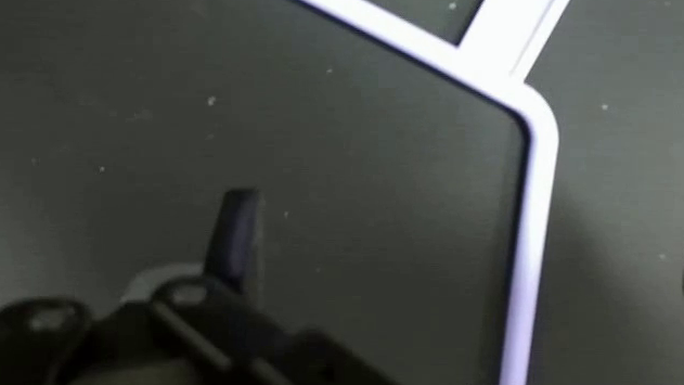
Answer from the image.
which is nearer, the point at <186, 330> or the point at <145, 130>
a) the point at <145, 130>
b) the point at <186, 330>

b

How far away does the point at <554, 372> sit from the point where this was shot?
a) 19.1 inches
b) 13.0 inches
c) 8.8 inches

c

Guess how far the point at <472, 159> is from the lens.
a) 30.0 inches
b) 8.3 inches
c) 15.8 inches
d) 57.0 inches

b

